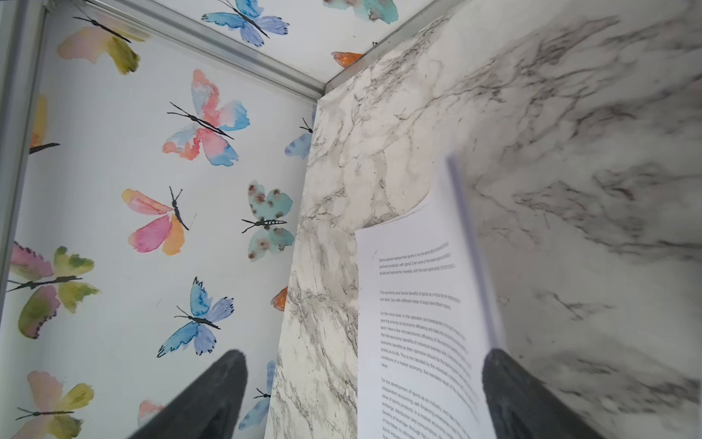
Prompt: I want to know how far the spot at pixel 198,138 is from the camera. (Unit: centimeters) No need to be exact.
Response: 47 cm.

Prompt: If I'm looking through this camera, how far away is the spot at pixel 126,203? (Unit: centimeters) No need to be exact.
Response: 43 cm.

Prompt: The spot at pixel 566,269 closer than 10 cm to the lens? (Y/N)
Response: N.

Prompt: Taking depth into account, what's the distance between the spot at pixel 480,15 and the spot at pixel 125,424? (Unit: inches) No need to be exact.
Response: 29 in.

